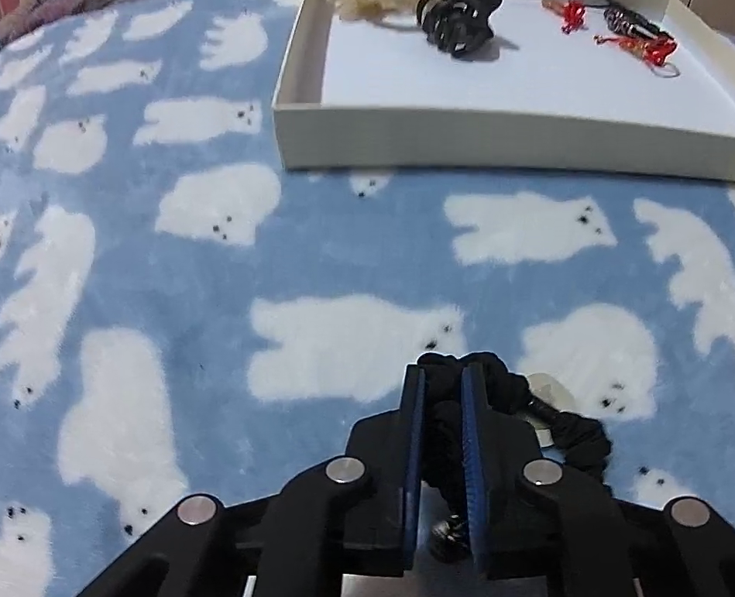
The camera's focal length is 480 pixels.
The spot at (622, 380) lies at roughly 15 cm from the camera.
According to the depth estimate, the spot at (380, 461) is 8 cm from the camera.
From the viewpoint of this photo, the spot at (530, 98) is 25 cm away.
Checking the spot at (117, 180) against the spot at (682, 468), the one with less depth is the spot at (682, 468).
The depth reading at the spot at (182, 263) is 19 cm.
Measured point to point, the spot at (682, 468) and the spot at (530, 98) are 21 cm apart.
